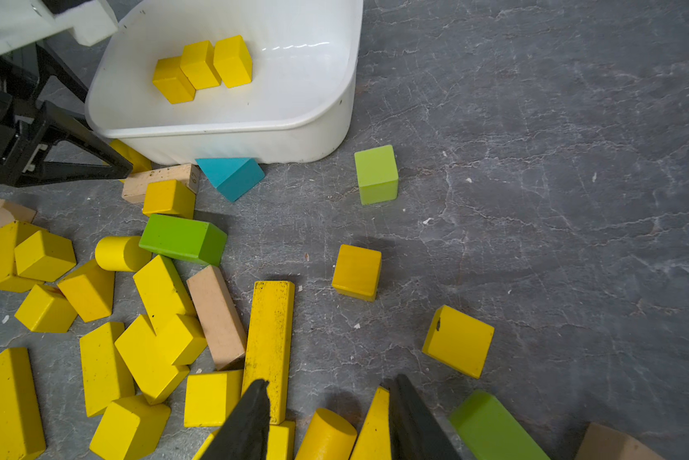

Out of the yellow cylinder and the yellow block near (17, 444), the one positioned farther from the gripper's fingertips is the yellow block.
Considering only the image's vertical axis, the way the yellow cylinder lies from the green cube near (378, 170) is down.
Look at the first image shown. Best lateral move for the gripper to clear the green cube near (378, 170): left.
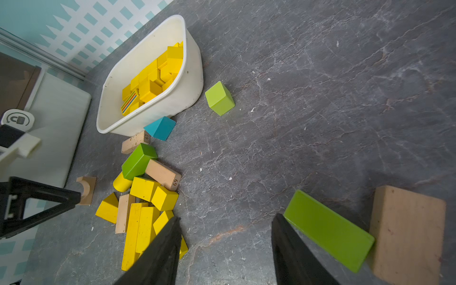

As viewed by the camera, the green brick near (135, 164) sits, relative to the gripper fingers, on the left.
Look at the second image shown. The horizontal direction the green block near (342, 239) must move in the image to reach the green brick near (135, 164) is left.
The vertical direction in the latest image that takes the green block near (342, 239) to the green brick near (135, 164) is up.
